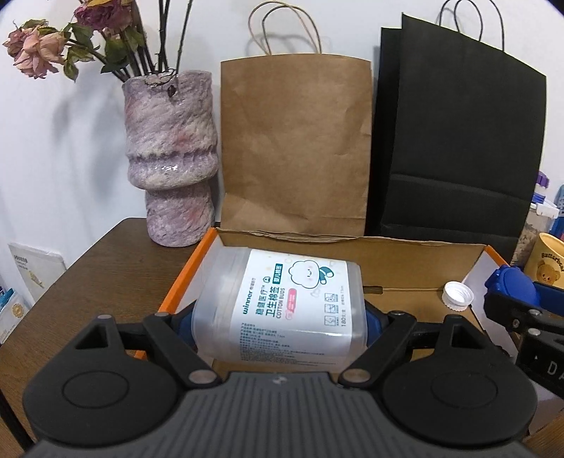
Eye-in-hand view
Which is at a greater distance from the camera, the spot at pixel (177, 235) or the spot at pixel (218, 353)?
A: the spot at pixel (218, 353)
B: the spot at pixel (177, 235)
B
Which is at a greater distance from the camera, the spot at pixel (92, 192) or the spot at pixel (291, 211)?
A: the spot at pixel (291, 211)
B: the spot at pixel (92, 192)
B
Which is at a greater distance from the camera, the spot at pixel (334, 103) or the spot at pixel (223, 197)?
A: the spot at pixel (334, 103)
B: the spot at pixel (223, 197)
B
Not the pixel distance, the real one: how far is the spot at pixel (291, 211) from the spot at pixel (92, 192)?
A: 44.6 cm
B: 84.9 cm
A
If I'm looking through this camera, how far away is the spot at pixel (252, 31)?
A: 10.0 cm
B: 30.4 cm
C: 17.4 cm
D: 5.7 cm
B
how far is the spot at pixel (177, 235) from the spot at pixel (218, 353) in real life
A: 13.2 cm
B: 57.3 cm
C: 27.5 cm
D: 119.4 cm
C
